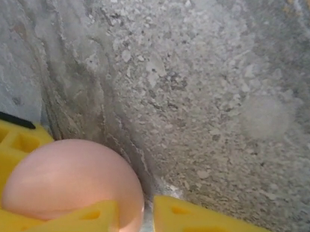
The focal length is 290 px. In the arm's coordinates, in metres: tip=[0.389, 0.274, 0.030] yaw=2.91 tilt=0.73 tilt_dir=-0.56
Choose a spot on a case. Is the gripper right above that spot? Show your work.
Case: pixel (68, 182)
Spot straight below the gripper: (135, 210)
Gap right in the picture: about -0.015 m
Gap up in the picture: about 0.011 m
Picture right, in the arm's axes = (cos(yaw), sin(yaw)) = (cos(2.91), sin(2.91)) = (-0.973, 0.230)
Picture up, in the arm's axes = (-sin(yaw), cos(yaw)) = (-0.230, -0.973)
Move = gap right * picture right + gap up * picture up = -0.015 * (-0.973, 0.230) + 0.011 * (-0.230, -0.973) = (0.012, -0.014) m
Goal = tip + move = (0.389, 0.274) + (0.012, -0.014) = (0.401, 0.260) m
Distance to move = sqrt(0.012^2 + (-0.014)^2) = 0.018 m
Lined up (within 0.02 m)? 0.018 < 0.02, so yes
